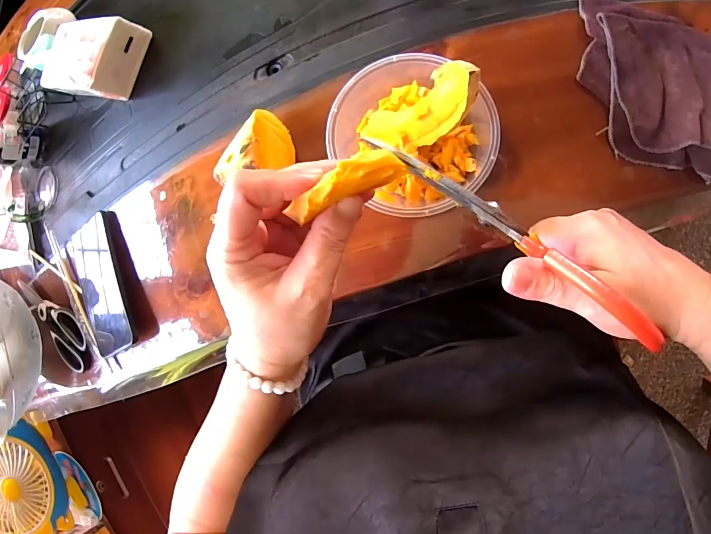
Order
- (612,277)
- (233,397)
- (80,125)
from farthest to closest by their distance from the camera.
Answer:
(80,125) → (233,397) → (612,277)

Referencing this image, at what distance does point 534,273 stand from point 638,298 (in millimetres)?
58

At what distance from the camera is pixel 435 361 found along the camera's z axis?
10.90 inches

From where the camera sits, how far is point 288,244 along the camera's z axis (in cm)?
24.6

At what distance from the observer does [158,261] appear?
2.094 ft

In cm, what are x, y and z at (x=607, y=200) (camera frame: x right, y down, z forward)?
(19.7, -6.0, 27.7)

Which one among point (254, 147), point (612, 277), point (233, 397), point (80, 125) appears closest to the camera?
point (612, 277)

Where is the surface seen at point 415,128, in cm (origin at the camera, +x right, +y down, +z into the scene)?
(3.9, -9.5, 26.5)

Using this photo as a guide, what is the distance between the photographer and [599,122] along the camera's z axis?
0.899 ft

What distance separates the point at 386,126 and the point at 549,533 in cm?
26.5

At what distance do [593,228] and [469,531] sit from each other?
17.0 centimetres

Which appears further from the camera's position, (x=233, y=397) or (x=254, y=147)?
(x=254, y=147)

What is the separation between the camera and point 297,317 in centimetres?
21.1

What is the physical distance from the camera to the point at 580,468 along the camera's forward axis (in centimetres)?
16.2

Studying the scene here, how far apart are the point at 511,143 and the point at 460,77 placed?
9.0cm

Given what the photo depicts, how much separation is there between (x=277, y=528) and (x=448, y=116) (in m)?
0.27

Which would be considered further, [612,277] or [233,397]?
[233,397]

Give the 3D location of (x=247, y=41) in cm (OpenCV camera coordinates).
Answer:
(-11.4, -23.7, 36.8)

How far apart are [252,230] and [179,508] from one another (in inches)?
9.38

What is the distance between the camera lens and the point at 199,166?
37.3 cm

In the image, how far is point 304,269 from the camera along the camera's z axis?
0.687 feet

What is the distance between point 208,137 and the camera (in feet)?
1.23
